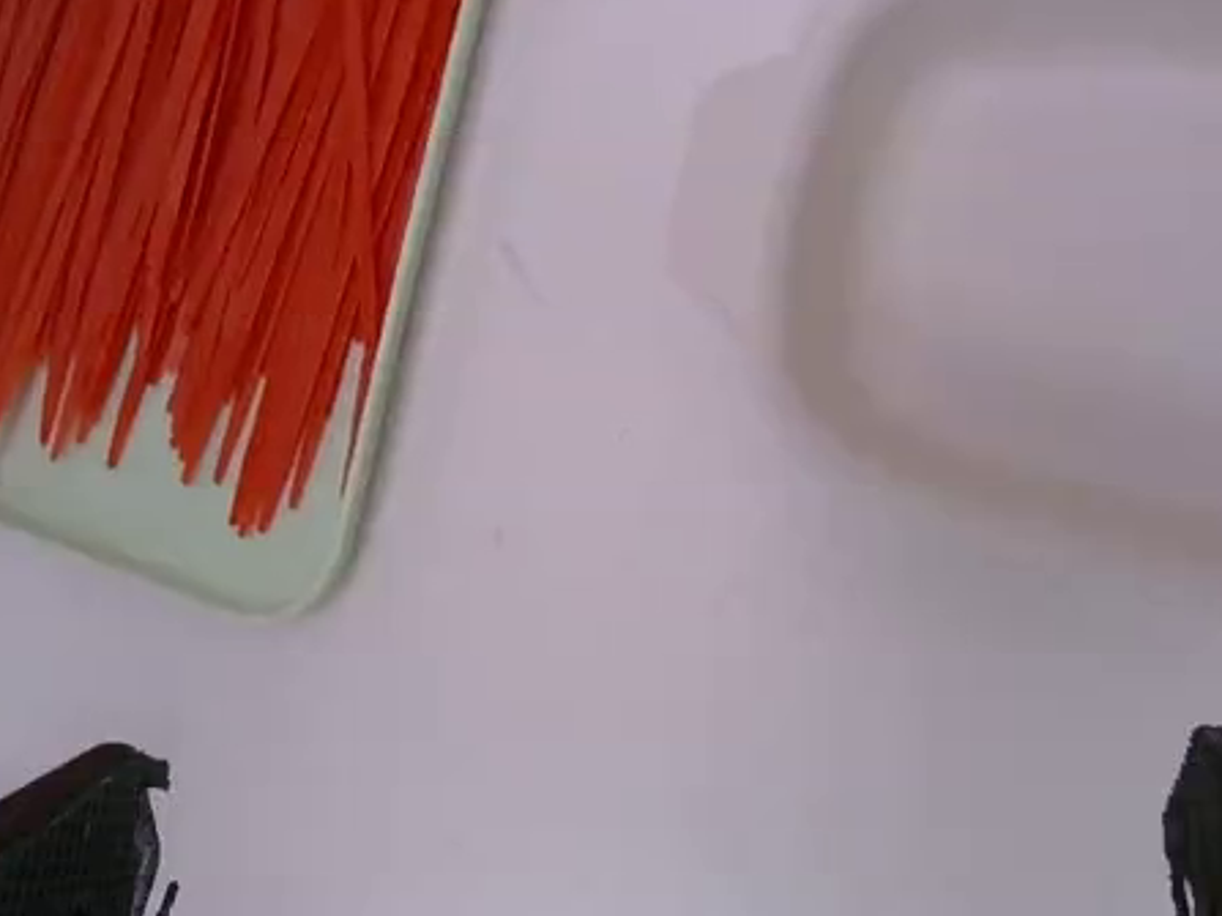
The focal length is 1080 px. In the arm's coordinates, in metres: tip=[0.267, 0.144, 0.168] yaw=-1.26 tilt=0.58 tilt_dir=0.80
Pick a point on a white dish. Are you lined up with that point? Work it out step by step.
White dish: at (1155, 255)
Where the gripper would land: (896, 573)
Gap right in the picture ≈ 0.066 m
Gap up in the picture ≈ 0.082 m
Picture right, in the arm's axes = (cos(yaw), sin(yaw)) = (cos(-1.26), sin(-1.26)) = (0.306, -0.952)
Picture up, in the arm's axes = (-sin(yaw), cos(yaw)) = (0.952, 0.306)
Move = gap right × picture right + gap up × picture up = 0.066 × (0.306, -0.952) + 0.082 × (0.952, 0.306) = (0.098, -0.038) m
New position = tip + move = (0.267, 0.144) + (0.098, -0.038) = (0.365, 0.106) m
Distance to move = √(0.098² + (-0.038)²) = 0.105 m
Lined up (within 0.02 m)? 0.105 ≥ 0.02, so no
